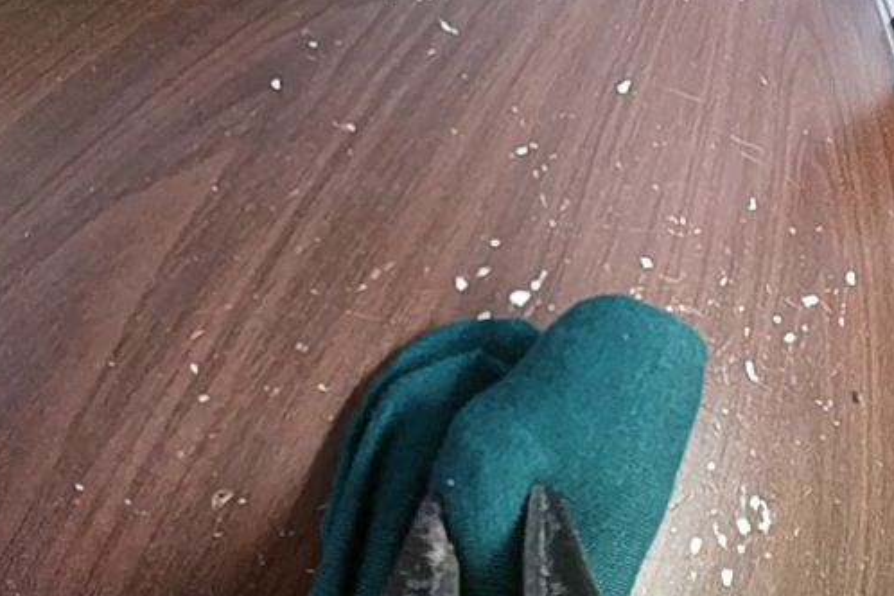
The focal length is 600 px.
Only counting the approach direction, the teal cloth near column 498, row 408 is forward of the fingertip plane by 0.5 inches.
To line the gripper up with the teal cloth near column 498, row 408, it should move 0.0 inches to the right and 0.6 inches up.
